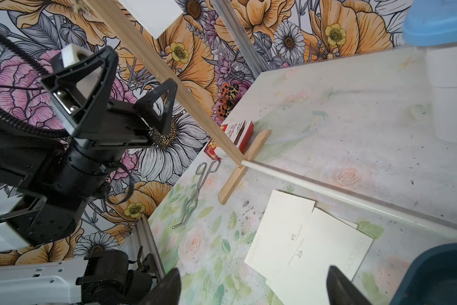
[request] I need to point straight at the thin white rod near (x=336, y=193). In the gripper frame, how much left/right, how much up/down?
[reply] 13.3 centimetres right and 7.9 centimetres down
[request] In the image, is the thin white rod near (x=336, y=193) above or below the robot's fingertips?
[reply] Above
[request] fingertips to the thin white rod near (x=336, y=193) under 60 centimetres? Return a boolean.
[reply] True
